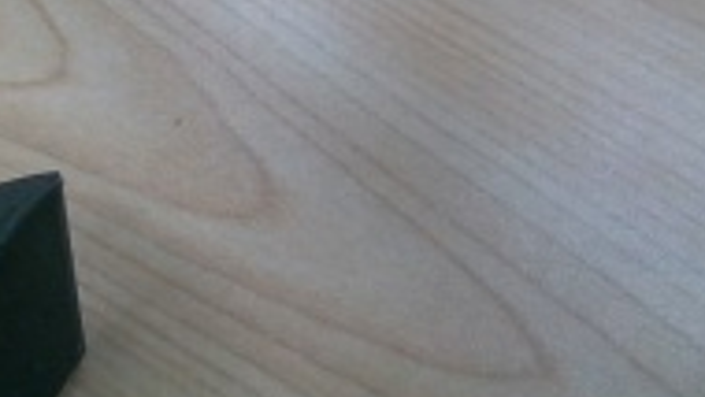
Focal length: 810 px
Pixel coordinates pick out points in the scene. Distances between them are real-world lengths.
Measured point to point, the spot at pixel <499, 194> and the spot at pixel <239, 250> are 3.8 centimeters apart.
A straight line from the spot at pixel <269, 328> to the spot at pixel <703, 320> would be 5.8 centimeters long.
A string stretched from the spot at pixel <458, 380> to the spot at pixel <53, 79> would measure 7.7 centimeters.
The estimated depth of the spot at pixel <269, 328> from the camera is 11.1 centimeters.
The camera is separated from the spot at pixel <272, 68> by 12.5 centimeters.
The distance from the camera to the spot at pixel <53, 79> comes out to 12.8 centimeters.
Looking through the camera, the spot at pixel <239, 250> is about 11.5 centimeters away.
